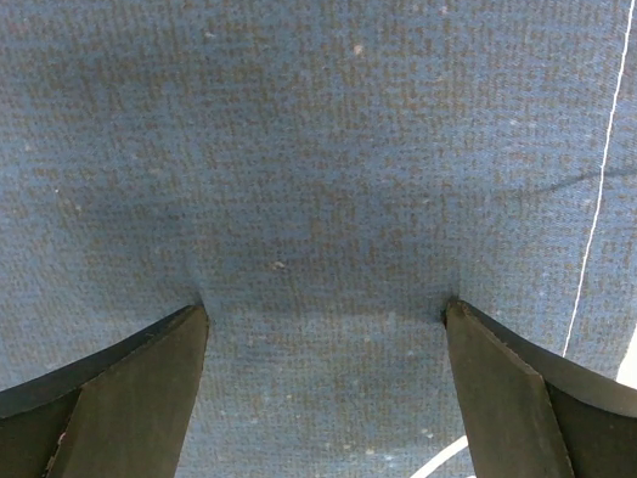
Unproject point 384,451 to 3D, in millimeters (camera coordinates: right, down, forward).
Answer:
(24, 78, 174)

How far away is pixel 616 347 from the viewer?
5.93 inches

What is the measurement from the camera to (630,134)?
0.406 feet

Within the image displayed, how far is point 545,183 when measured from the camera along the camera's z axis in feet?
0.427

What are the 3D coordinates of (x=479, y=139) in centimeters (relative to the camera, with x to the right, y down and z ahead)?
(4.3, -2.6, 12.6)

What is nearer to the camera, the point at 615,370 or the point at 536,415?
the point at 536,415

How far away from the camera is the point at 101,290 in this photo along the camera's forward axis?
0.150 meters

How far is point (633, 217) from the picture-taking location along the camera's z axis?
13.3cm

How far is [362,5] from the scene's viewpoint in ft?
0.377

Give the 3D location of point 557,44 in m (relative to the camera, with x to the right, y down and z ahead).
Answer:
(0.059, -0.048, 0.116)

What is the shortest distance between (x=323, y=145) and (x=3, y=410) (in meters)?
0.090

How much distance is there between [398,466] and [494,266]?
0.288ft

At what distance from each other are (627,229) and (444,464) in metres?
0.105

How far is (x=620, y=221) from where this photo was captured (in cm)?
13.3

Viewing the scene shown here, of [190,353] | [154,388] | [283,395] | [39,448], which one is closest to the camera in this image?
[39,448]

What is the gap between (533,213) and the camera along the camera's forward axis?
0.438 ft

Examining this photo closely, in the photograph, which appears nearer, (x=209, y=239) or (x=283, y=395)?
(x=209, y=239)

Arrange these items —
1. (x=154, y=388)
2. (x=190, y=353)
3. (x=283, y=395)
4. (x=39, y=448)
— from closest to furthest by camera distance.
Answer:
(x=39, y=448), (x=154, y=388), (x=190, y=353), (x=283, y=395)

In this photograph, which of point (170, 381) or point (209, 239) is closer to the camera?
point (170, 381)

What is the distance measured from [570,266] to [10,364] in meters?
0.184

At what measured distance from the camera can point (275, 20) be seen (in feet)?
0.384

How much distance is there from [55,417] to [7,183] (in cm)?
9.0

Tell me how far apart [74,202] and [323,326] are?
81 mm
